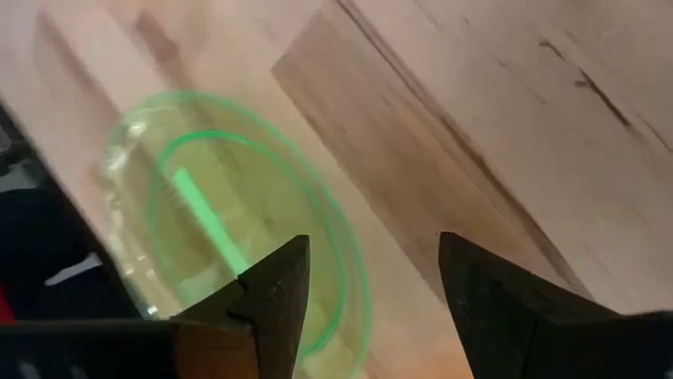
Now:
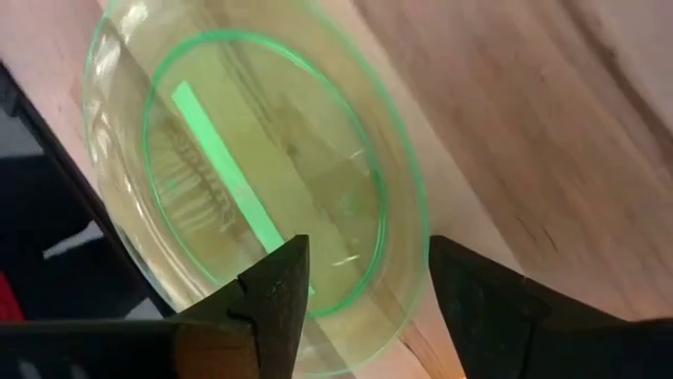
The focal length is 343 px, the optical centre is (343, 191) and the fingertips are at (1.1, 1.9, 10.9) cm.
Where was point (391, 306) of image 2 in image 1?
[352, 342]
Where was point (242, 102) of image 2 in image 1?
[227, 183]
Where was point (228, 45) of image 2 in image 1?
[215, 141]
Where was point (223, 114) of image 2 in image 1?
[213, 192]
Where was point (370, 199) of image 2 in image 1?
[330, 258]
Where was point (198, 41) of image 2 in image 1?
[192, 136]
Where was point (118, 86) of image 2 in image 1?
[130, 169]
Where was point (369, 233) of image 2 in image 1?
[332, 285]
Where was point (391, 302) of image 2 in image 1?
[352, 338]
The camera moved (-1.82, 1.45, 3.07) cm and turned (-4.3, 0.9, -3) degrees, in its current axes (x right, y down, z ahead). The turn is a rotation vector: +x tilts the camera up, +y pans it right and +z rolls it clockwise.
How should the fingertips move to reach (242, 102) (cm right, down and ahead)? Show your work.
Match in image 1: (227, 183)
Lens distortion: small
Without the rotation = (227, 183) rotated by (4.3, -0.9, 3) degrees = (222, 151)
Parallax in y = 151 - 102 = 49 px
Pixels from centre = 151 - 191 = -40 px
Depth = (focal length * move down - pixels from centre * move ahead) / parallax = (343 * 1.45 - (-40) * 3.07) / 49 = (497.35 - (-122.8)) / 49 = 620.15 / 49 = 12.7 cm
Right of the camera = (x - centre x) * depth / focal length = (242 - 343) * 12.7 / 343 = -3.7 cm
Down from the camera = (y - centre y) * depth / focal length = (102 - 191) * 12.7 / 343 = -3.3 cm
Offset = (right, down, depth) - fingertips = (-3.7, -3.3, 12.7) - (1.1, 1.9, 10.9) = (-4.8, -5.2, 1.8) cm
Between the fingers? no
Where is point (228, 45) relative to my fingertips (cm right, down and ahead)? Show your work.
Match in image 1: (215, 141)
Lens distortion: small
Without the rotation = (215, 141) rotated by (4.3, -0.9, 3) degrees = (210, 107)
Parallax in y = 107 - 45 = 62 px
Pixels from centre = 107 - 191 = -84 px
Depth = (focal length * move down - pixels from centre * move ahead) / parallax = (343 * 1.45 - (-84) * 3.07) / 62 = (497.35 - (-257.88)) / 62 = 755.23 / 62 = 12.2 cm
Right of the camera = (x - centre x) * depth / focal length = (228 - 343) * 12.2 / 343 = -4.1 cm
Down from the camera = (y - centre y) * depth / focal length = (45 - 191) * 12.2 / 343 = -5.2 cm
Offset = (right, down, depth) - fingertips = (-4.1, -5.2, 12.2) - (1.1, 1.9, 10.9) = (-5.2, -7.1, 1.3) cm
Between the fingers? no
